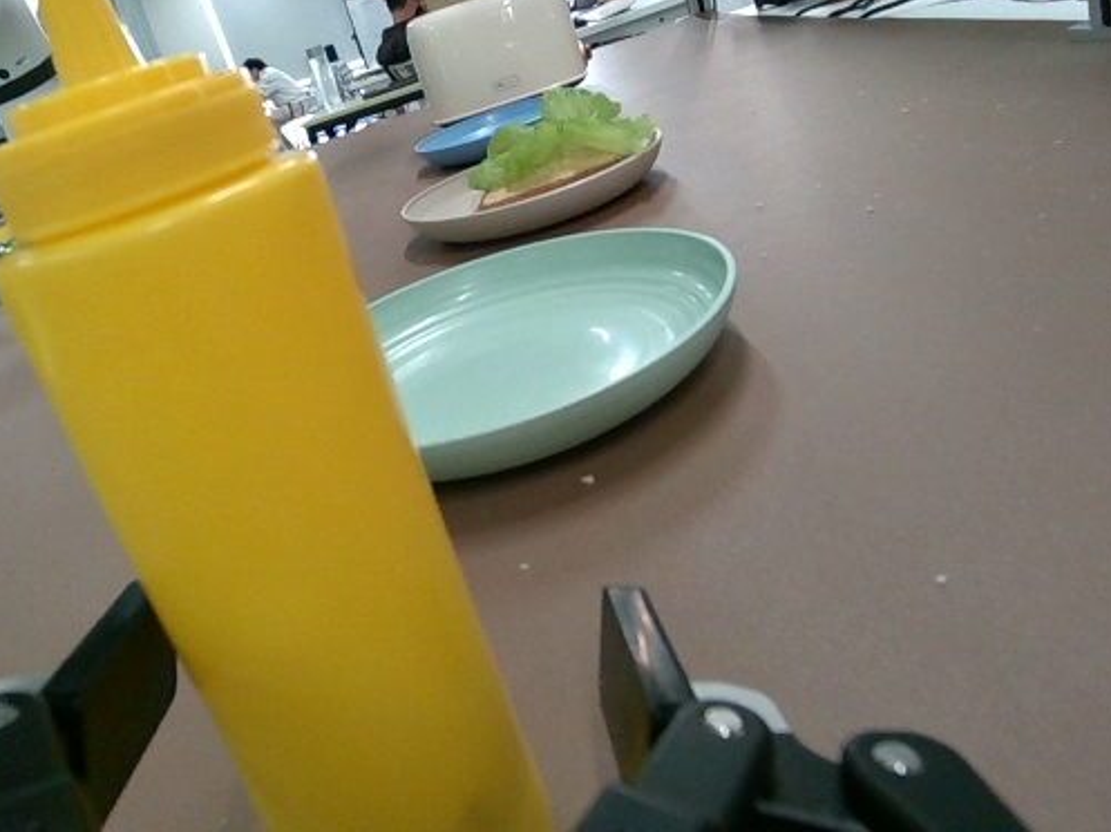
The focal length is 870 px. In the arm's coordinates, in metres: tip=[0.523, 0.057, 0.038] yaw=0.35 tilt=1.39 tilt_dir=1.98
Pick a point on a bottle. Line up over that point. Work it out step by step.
Bottle: at (282, 535)
Spot straight below the gripper: (472, 790)
Gap right in the picture: about 0.005 m, after correcting for the viewing angle (in raw pixels, the point is left of the landing spot)
Gap up in the picture: about -0.045 m, after correcting for the viewing angle (in raw pixels, the point is above the landing spot)
Picture right, in the arm's axes = (cos(yaw), sin(yaw)) = (cos(0.35), sin(0.35)) = (0.939, 0.343)
Picture up, in the arm's axes = (-sin(yaw), cos(yaw)) = (-0.343, 0.939)
Move = gap right * picture right + gap up * picture up = 0.005 * (0.939, 0.343) + (-0.045) * (-0.343, 0.939) = (0.020, -0.041) m
Target = tip + move = (0.523, 0.057) + (0.020, -0.041) = (0.543, 0.016) m
Distance to move = sqrt(0.020^2 + (-0.041)^2) = 0.046 m
Lined up already (within 0.02 m)? 0.046 >= 0.02, so no
